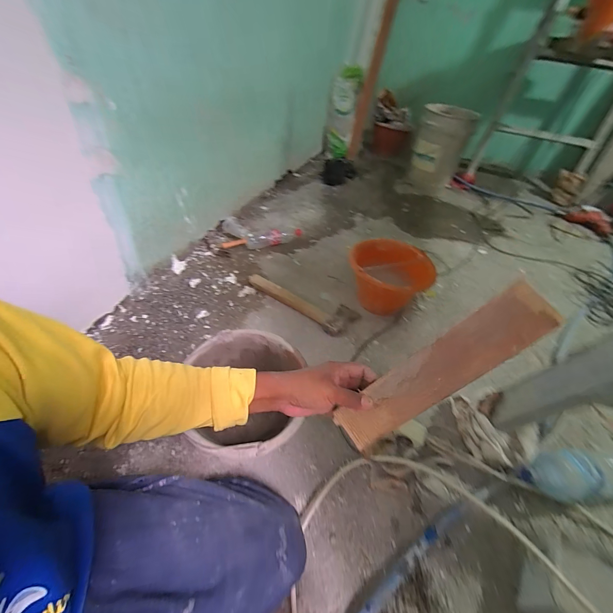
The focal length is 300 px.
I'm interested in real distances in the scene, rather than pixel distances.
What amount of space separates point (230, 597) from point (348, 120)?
2150 millimetres

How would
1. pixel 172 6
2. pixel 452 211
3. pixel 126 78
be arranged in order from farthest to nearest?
pixel 452 211 > pixel 126 78 > pixel 172 6

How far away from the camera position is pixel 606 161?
1.65m

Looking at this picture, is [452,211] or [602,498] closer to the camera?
[602,498]

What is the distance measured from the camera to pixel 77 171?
65.9 cm

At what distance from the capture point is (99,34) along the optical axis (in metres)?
0.66

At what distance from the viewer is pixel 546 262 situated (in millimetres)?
1285

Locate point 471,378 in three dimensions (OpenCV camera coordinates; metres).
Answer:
(0.208, 0.091, 0.375)

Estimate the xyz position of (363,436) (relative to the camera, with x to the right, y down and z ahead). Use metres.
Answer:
(0.083, 0.190, 0.434)

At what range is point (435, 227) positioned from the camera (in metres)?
1.42

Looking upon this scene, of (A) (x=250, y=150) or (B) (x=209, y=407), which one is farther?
(A) (x=250, y=150)

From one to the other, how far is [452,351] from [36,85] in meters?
0.83

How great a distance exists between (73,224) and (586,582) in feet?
3.90

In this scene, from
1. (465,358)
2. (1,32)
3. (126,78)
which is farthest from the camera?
(126,78)

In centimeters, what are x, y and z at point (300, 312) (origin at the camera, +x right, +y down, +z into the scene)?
(-2.0, 1.8, 91.5)

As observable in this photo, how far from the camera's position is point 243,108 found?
1.11 metres

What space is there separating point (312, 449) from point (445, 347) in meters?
0.42

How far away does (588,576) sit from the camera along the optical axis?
0.45 metres

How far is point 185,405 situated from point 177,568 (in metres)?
0.20

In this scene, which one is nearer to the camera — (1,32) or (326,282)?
(1,32)

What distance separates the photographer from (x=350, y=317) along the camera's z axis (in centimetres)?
91.9

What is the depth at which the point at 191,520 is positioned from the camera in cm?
40.7

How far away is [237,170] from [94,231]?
74.1 centimetres
